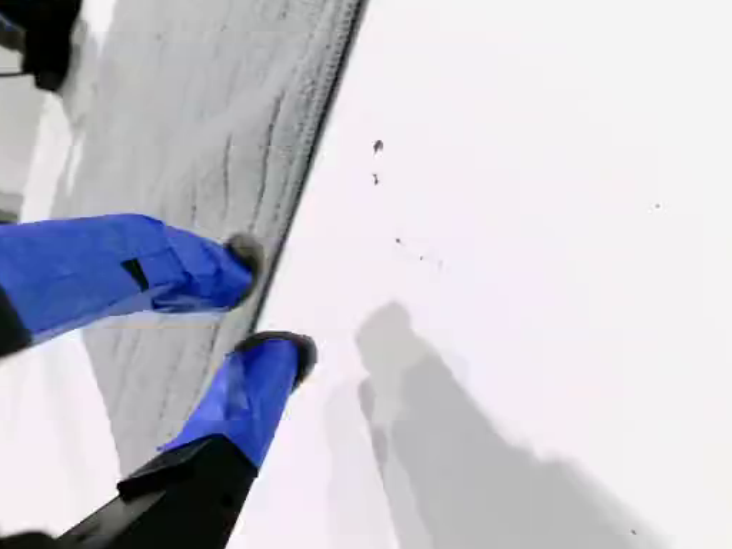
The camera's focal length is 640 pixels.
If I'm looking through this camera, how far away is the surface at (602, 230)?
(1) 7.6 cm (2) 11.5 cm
(2)
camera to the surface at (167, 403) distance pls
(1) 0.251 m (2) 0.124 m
(1)
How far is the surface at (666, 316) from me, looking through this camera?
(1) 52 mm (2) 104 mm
(2)
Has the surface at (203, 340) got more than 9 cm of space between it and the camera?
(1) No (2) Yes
(2)
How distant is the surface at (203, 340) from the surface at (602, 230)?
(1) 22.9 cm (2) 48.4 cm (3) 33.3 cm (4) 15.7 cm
(4)
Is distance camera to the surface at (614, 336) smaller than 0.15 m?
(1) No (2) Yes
(2)
